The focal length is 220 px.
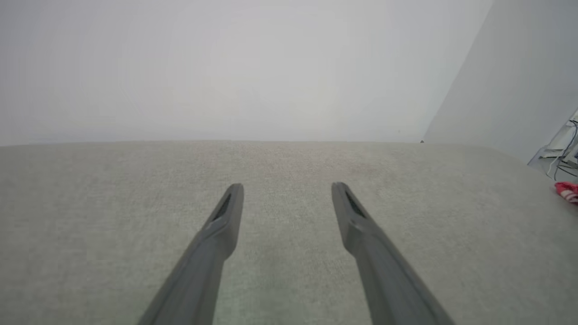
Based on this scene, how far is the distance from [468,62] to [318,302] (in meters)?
0.756

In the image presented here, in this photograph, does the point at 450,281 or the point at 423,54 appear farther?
the point at 423,54

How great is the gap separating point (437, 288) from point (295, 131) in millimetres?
444

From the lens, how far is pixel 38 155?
10.89 inches

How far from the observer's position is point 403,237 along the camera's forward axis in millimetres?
218

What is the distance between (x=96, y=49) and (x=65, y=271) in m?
0.386

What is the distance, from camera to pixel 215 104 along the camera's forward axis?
48.4 centimetres

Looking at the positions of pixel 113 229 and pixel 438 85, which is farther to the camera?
pixel 438 85

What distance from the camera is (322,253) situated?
0.193 meters

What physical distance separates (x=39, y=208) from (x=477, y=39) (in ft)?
2.978

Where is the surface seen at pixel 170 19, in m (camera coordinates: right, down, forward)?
(-0.204, -0.234, 0.378)

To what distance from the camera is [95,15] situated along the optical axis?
0.347 m

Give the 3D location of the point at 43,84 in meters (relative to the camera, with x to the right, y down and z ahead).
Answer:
(-0.441, -0.126, 0.377)

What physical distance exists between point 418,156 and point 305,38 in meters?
0.319

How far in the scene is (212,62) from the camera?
1.437 ft

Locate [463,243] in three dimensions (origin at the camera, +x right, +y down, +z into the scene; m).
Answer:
(0.180, 0.092, 0.220)

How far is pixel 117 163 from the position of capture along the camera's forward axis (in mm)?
276

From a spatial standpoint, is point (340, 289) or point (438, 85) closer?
point (340, 289)

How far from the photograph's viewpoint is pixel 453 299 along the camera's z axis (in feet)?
0.565

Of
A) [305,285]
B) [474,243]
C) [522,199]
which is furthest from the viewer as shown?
[522,199]

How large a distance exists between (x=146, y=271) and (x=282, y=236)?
110mm

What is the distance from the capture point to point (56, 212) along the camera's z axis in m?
0.200

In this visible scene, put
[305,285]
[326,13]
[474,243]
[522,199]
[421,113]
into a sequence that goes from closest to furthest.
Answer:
[305,285]
[474,243]
[522,199]
[326,13]
[421,113]
